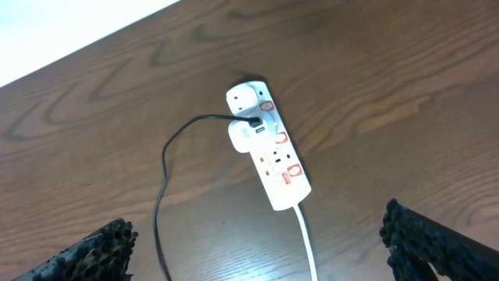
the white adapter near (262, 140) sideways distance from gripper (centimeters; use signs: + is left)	-2.0
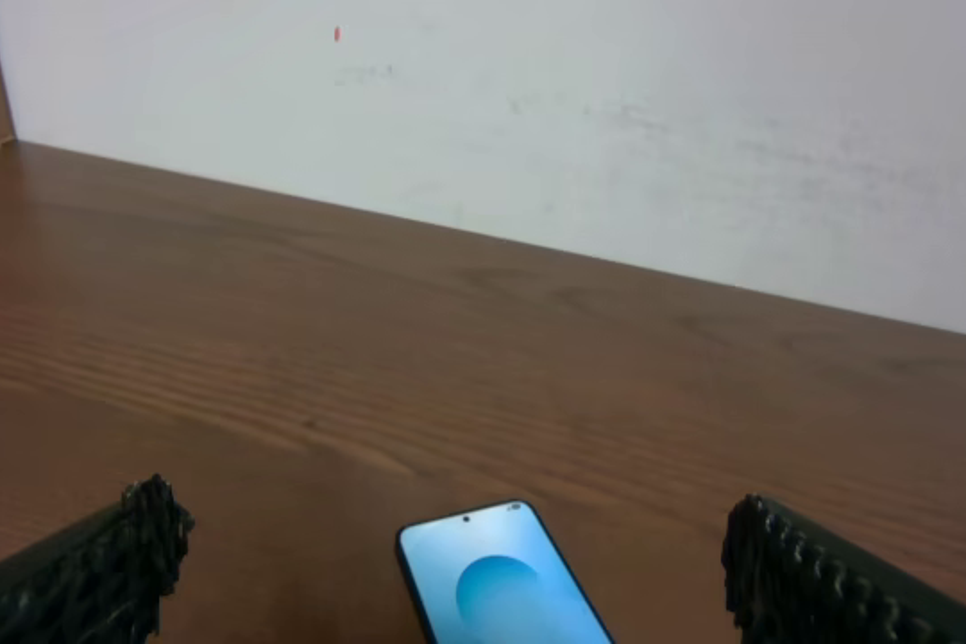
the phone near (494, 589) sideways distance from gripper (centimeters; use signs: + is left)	-1.9
